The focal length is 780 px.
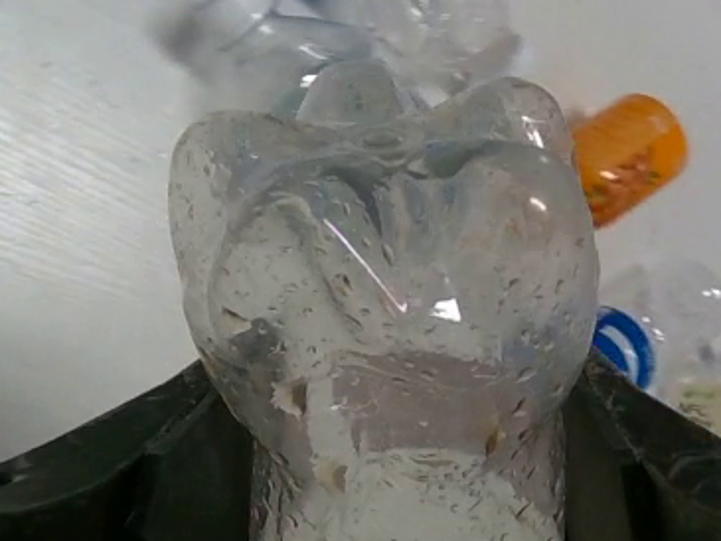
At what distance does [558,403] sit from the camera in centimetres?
11.8

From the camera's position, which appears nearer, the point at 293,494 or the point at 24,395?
the point at 293,494

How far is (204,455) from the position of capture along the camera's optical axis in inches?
4.04

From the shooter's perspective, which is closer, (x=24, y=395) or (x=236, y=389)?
(x=236, y=389)

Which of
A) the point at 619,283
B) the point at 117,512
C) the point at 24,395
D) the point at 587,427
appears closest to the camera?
the point at 117,512

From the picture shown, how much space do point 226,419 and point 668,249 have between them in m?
0.534

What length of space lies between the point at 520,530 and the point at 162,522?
5.6 cm

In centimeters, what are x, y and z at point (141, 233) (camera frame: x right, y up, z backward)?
(-9.1, 1.6, -33.8)

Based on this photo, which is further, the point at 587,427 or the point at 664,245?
the point at 664,245

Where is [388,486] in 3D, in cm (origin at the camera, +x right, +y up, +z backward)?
(0.4, -3.1, -11.2)

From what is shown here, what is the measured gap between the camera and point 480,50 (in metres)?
0.455

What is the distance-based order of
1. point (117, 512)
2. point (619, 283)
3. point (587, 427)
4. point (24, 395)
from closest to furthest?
point (117, 512)
point (587, 427)
point (24, 395)
point (619, 283)

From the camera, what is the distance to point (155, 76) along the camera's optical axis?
0.340 m

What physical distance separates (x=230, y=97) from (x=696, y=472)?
316mm

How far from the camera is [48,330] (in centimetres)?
31.7

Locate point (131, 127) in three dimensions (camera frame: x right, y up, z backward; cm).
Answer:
(-9.5, 6.0, -33.4)

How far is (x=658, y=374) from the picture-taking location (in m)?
0.572

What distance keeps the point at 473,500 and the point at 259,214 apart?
5.2 centimetres

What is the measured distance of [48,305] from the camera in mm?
316

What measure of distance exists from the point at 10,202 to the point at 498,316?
25.4cm

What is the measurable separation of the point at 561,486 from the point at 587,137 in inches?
14.17

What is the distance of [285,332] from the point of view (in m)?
0.107

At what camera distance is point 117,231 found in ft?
1.088
